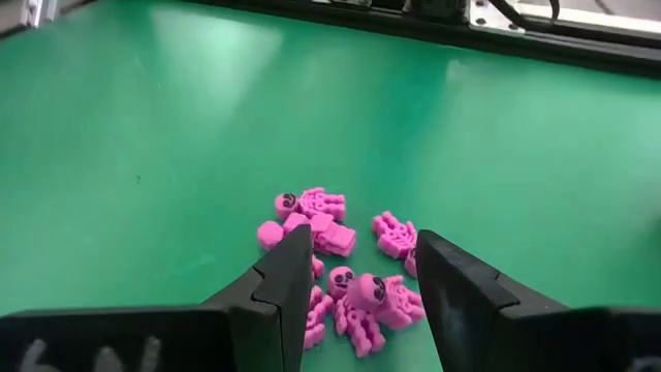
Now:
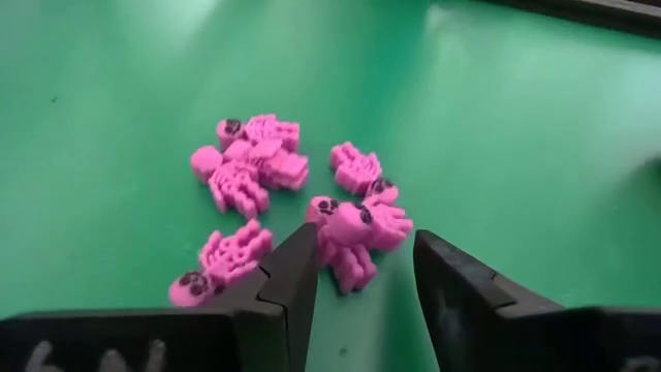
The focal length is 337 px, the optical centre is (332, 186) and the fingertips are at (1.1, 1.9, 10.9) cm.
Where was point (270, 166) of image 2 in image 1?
[323, 238]
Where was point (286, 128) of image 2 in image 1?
[334, 200]
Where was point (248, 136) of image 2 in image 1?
[302, 209]
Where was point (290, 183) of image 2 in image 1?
[341, 252]
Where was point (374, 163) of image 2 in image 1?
[411, 231]
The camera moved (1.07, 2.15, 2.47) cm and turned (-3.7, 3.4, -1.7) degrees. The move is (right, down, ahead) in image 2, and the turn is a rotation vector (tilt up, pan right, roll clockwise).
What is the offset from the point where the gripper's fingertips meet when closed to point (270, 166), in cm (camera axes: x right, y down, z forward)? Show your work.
In image 1: (323, 238)
Lens distortion: small
Corrected for the turn = (323, 238) rotated by (3.7, -3.4, 1.7) degrees = (302, 215)
Disparity in y = 215 - 166 = 49 px
Pixels from centre = 215 - 186 = 29 px
Depth = (focal length * move down - pixels from centre * move ahead) / disparity = (337 * 2.15 - 29 * 2.47) / 49 = (724.55 - 71.63) / 49 = 652.92 / 49 = 13.3 cm
Right of the camera = (x - centre x) * depth / focal length = (270 - 332) * 13.3 / 337 = -2.4 cm
Down from the camera = (y - centre y) * depth / focal length = (166 - 186) * 13.3 / 337 = -0.8 cm
From the fingertips = (right, down, depth) - fingertips = (-2.4, -0.8, 13.3) - (1.1, 1.9, 10.9) = (-3.5, -2.7, 2.4) cm
Between the fingers? no
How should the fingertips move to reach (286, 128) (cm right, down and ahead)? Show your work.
In image 1: (334, 200)
Lens distortion: small
Corrected for the turn = (334, 200) rotated by (3.7, -3.4, 1.7) degrees = (314, 178)
Disparity in y = 178 - 128 = 50 px
Pixels from centre = 178 - 186 = -8 px
Depth = (focal length * move down - pixels from centre * move ahead) / disparity = (337 * 2.15 - (-8) * 2.47) / 50 = (724.55 - (-19.76)) / 50 = 744.31 / 50 = 14.9 cm
Right of the camera = (x - centre x) * depth / focal length = (286 - 332) * 14.9 / 337 = -2.0 cm
Down from the camera = (y - centre y) * depth / focal length = (128 - 186) * 14.9 / 337 = -2.6 cm
From the fingertips = (right, down, depth) - fingertips = (-2.0, -2.6, 14.9) - (1.1, 1.9, 10.9) = (-3.1, -4.5, 4.0) cm
Between the fingers? no
